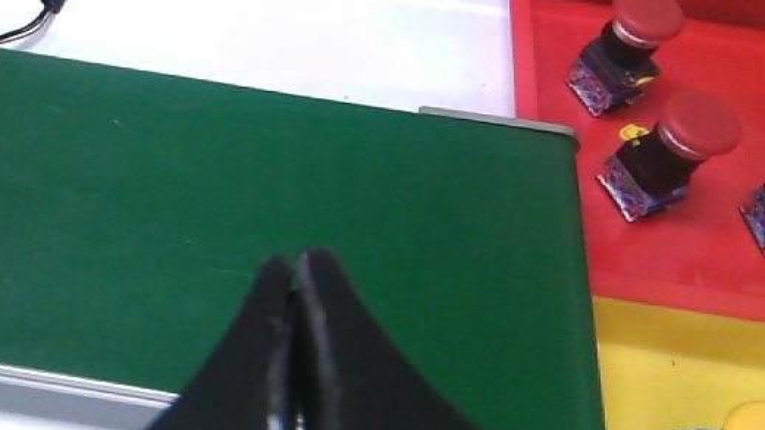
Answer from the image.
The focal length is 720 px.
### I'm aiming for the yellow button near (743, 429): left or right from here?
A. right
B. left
A.

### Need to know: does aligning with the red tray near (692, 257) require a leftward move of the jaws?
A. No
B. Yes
A.

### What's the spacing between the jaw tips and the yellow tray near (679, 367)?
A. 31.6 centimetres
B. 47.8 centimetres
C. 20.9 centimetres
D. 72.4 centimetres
A.

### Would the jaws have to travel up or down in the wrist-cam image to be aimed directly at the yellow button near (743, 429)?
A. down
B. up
A.

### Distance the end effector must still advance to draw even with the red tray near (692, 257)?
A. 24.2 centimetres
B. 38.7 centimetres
A.

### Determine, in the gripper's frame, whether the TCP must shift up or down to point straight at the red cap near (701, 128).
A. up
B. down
B.

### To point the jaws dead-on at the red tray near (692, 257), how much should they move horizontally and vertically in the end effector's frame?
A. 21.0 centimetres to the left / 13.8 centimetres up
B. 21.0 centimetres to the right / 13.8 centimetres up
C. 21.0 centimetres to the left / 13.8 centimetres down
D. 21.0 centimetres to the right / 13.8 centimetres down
D.

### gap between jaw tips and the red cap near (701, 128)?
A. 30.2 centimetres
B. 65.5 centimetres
A.

